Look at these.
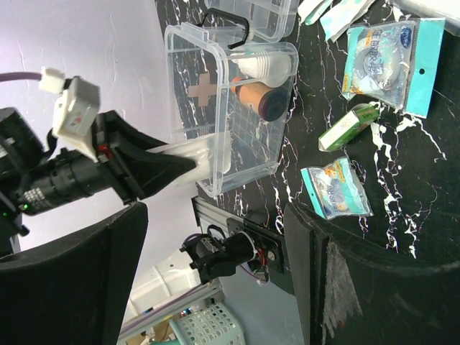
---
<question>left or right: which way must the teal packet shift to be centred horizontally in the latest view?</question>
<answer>left</answer>
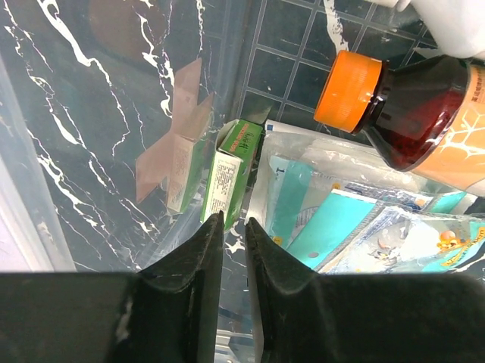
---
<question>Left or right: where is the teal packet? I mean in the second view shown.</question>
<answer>right</answer>
